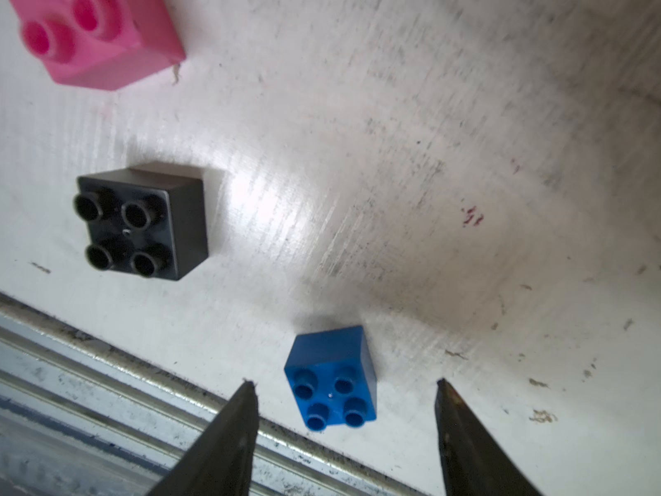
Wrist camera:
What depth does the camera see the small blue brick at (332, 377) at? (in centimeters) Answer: 11.0
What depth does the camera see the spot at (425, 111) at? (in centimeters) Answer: 9.0
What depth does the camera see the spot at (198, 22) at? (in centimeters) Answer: 9.1
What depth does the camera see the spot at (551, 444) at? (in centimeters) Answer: 13.3
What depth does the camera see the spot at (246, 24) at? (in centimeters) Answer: 8.9
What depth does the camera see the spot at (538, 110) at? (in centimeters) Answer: 8.6
